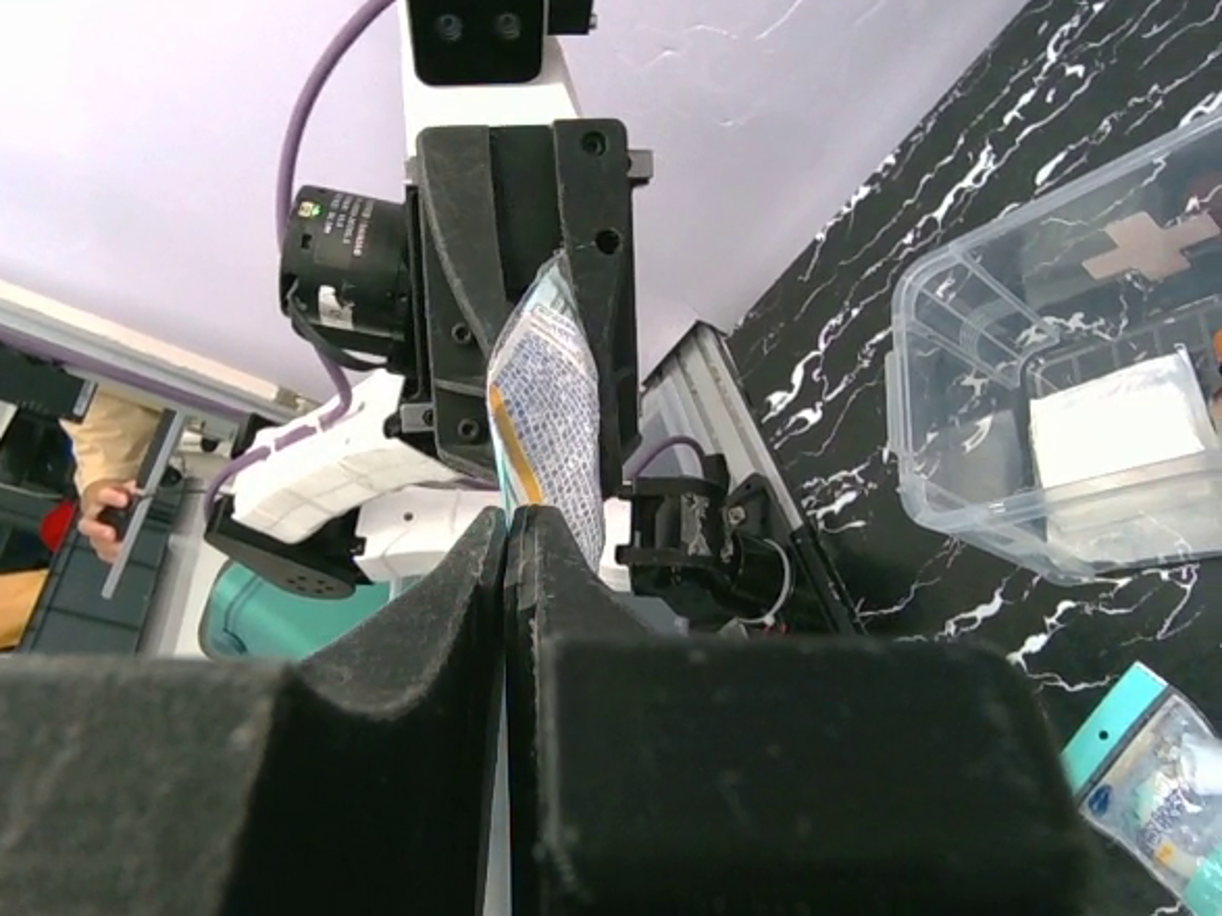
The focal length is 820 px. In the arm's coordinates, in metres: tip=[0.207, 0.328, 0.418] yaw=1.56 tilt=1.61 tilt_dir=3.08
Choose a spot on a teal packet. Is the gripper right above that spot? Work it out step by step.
Teal packet: pixel (1146, 756)
Going straight down, the gripper lands: right of the picture
Offset right in the picture ≈ -0.046 m
Offset up in the picture ≈ 0.052 m
Picture right, in the arm's axes = (cos(yaw), sin(yaw)) = (cos(1.56), sin(1.56)) = (0.011, 1.000)
Picture up, in the arm's axes = (-sin(yaw), cos(yaw)) = (-1.000, 0.011)
Move = offset right × picture right + offset up × picture up = -0.046 × (0.011, 1.000) + 0.052 × (-1.000, 0.011) = (-0.053, -0.045) m
Target = tip + move = (0.207, 0.328) + (-0.053, -0.045) = (0.154, 0.283) m
Length of the move = √((-0.053)² + (-0.045)²) = 0.070 m
Lined up (within 0.02 m)? 0.070 ≥ 0.02, so no
